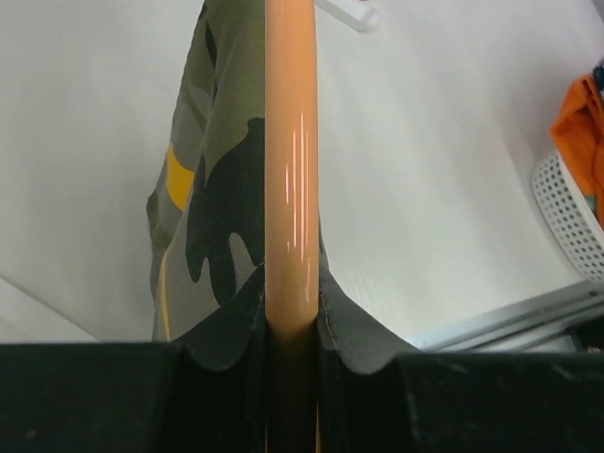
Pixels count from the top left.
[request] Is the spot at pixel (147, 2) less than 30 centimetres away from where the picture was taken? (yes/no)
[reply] No
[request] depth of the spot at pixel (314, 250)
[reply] 9.9 centimetres
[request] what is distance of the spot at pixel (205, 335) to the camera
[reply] 8.4 centimetres
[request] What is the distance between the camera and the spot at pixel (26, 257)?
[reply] 43.9 centimetres
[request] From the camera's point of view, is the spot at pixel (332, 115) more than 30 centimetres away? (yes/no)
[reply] Yes
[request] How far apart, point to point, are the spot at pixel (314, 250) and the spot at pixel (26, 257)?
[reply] 44.9 centimetres
